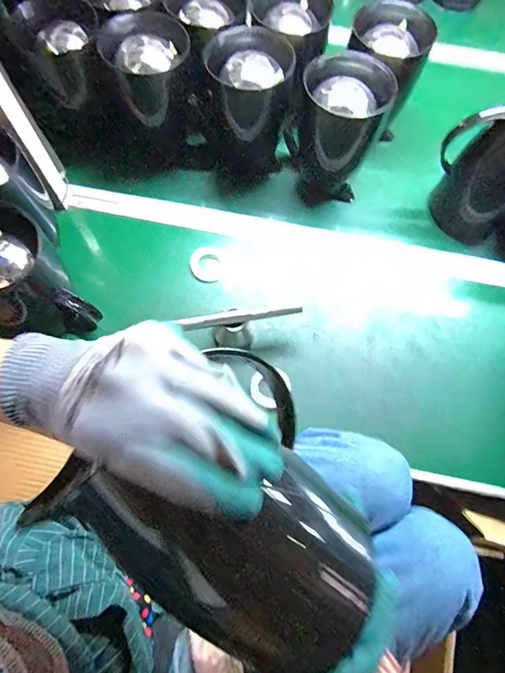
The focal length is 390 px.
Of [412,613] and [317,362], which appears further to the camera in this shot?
[317,362]

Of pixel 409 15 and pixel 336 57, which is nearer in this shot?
pixel 336 57

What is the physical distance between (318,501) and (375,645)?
0.09 metres

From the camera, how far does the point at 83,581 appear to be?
1.196 ft

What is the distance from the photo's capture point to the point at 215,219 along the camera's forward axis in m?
0.68

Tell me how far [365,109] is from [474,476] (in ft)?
1.80

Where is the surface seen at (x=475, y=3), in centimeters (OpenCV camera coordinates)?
(52.6, -78.6, 91.2)

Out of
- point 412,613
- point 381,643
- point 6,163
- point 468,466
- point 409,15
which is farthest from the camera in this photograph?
point 409,15

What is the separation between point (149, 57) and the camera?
588 mm

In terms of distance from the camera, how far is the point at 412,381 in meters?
0.59

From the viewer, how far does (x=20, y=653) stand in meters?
0.26

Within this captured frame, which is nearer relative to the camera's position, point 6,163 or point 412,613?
point 412,613

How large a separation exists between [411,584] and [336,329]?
353mm

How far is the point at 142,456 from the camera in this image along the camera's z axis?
17.8 cm

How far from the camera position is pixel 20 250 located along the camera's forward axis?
0.47m

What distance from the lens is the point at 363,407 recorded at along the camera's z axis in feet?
1.84

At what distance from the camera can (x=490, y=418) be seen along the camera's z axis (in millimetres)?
576

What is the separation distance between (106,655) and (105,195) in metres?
0.64

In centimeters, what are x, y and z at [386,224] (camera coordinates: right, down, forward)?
(24.6, -20.6, 71.1)

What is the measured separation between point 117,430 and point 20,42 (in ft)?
2.34

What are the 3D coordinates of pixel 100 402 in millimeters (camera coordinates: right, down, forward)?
(-68, 29, 174)

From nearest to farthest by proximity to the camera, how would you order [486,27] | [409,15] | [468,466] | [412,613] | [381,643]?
1. [381,643]
2. [412,613]
3. [468,466]
4. [409,15]
5. [486,27]

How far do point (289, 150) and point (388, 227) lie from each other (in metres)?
0.23
